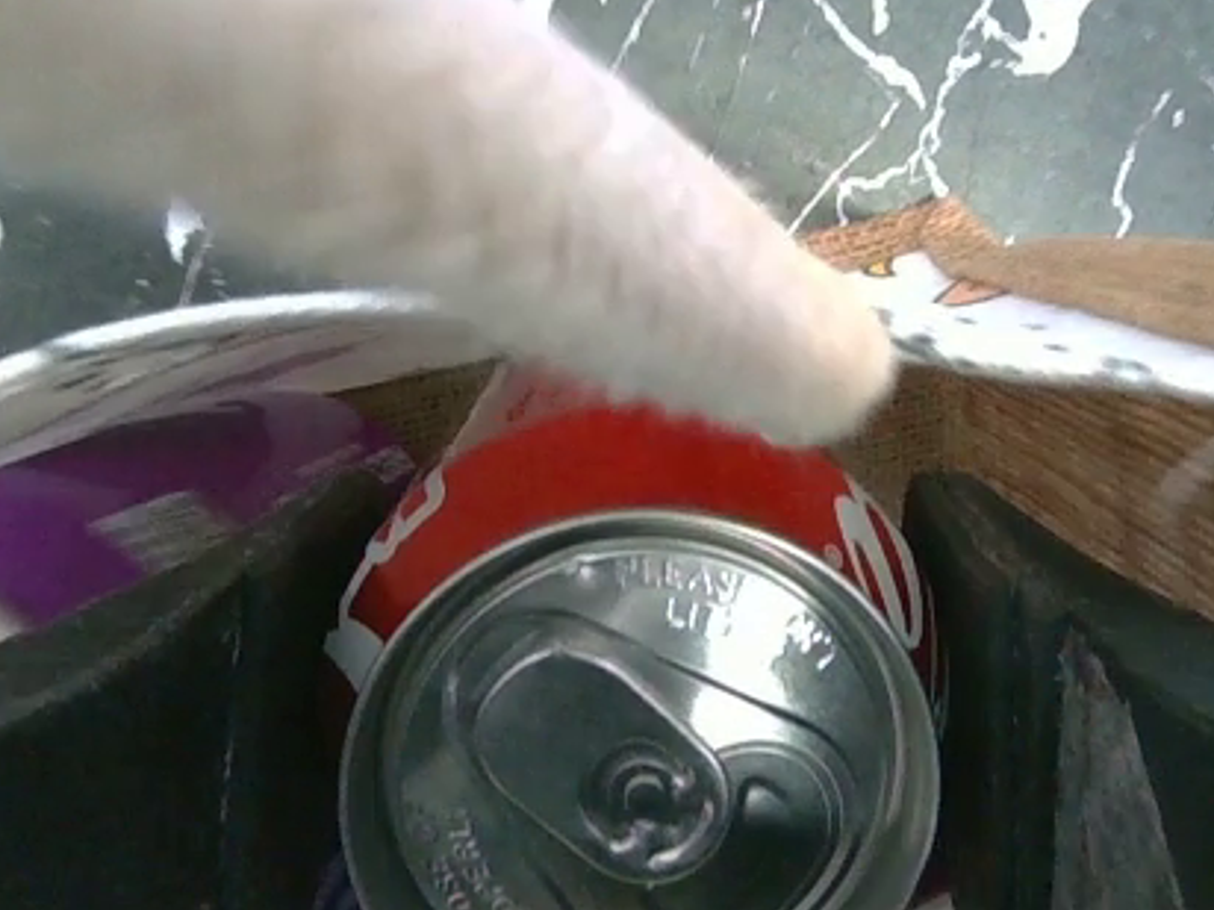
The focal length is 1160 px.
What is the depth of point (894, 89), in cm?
23.3
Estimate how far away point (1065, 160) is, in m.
0.238
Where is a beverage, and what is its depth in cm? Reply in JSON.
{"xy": [632, 646], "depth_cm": 10.2}
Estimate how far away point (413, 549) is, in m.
0.111
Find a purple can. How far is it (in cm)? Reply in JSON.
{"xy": [1, 549], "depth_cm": 12.0}
